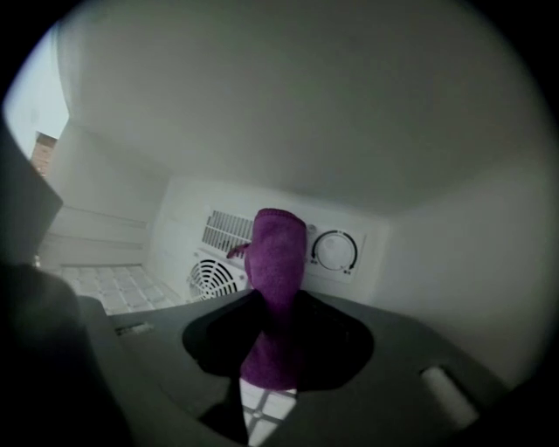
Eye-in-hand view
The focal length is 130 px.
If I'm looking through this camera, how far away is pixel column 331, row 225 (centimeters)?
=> Around 13.1 centimeters.
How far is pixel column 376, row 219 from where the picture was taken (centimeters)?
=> About 11.8 centimeters.
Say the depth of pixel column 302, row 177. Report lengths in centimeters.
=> I'd estimate 10.2 centimeters.
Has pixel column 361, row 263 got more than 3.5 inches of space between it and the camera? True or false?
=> true
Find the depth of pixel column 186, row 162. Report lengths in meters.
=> Its depth is about 0.130 meters.
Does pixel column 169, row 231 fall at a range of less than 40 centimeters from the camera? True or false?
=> true
